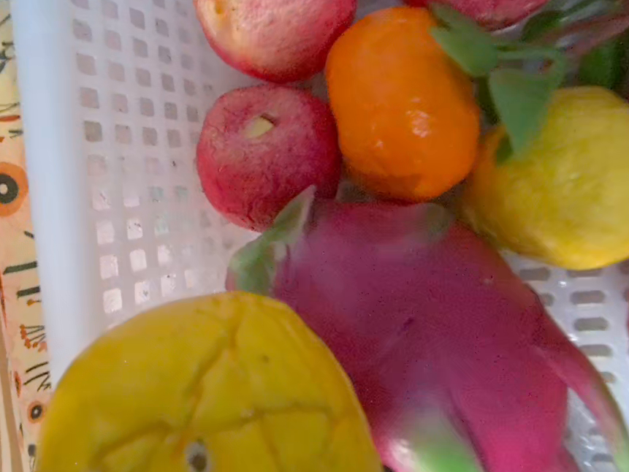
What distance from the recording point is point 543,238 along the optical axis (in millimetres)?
169

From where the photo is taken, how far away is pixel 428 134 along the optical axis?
16.1 cm

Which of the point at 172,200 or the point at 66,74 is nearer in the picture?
the point at 66,74

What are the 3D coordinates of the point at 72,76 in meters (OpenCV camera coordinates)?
(-0.075, -0.047, 0.140)

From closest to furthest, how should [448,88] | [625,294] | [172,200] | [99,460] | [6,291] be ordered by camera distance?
[99,460]
[448,88]
[172,200]
[625,294]
[6,291]

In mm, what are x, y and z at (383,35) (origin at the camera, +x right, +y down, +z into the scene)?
(20, -60, 163)

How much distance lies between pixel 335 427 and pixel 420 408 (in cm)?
5.7

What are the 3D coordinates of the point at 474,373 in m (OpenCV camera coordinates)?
(0.039, 0.033, 0.141)

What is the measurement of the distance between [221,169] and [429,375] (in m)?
0.09

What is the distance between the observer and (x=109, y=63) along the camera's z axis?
155 mm

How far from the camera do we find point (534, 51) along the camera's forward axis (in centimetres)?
15.9

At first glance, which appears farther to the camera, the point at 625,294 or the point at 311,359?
the point at 625,294

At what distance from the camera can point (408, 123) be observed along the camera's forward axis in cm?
15.9

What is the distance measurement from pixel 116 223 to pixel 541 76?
0.430 ft

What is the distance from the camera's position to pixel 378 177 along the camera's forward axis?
6.70 inches

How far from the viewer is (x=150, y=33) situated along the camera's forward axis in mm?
175

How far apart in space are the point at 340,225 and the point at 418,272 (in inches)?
0.98

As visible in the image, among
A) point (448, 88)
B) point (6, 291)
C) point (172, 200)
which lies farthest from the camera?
point (6, 291)

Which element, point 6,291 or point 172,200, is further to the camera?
point 6,291

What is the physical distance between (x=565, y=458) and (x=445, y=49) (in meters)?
0.13

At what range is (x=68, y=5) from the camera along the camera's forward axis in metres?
0.14

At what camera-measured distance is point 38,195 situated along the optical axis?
135 millimetres

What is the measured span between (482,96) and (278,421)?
124 millimetres
